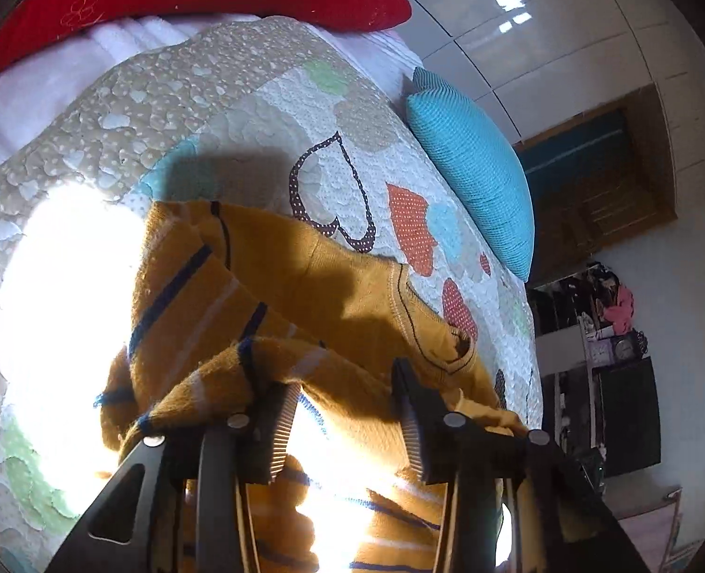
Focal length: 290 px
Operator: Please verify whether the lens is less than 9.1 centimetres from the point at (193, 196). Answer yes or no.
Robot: No.
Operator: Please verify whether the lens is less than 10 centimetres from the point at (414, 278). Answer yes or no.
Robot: No.
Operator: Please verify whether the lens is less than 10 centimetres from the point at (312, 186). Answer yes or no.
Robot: No.
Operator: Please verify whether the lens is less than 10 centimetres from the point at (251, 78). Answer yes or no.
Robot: No.
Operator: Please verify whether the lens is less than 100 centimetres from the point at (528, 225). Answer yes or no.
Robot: Yes.
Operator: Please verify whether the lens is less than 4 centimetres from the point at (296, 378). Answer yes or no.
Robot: No.
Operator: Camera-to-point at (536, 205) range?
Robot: 270.3 centimetres.
